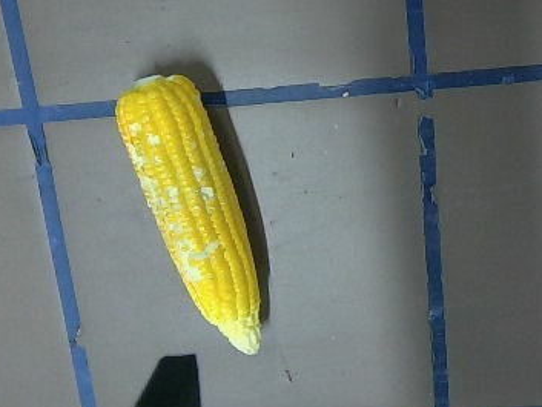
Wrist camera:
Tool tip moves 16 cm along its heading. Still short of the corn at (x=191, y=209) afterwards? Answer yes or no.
Yes
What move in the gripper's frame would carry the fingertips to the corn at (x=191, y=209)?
Left by 10.9 cm; down by 2.6 cm; forward by 25.3 cm
